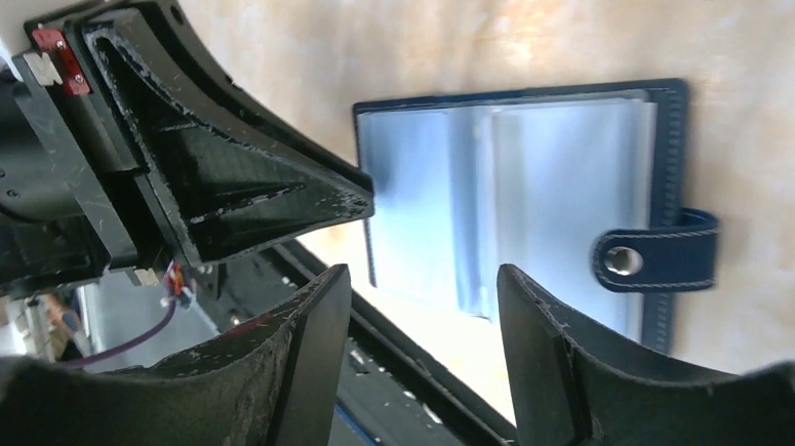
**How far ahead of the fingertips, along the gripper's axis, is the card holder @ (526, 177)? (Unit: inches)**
1.6 inches

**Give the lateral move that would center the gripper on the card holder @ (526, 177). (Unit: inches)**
right 1.6 inches

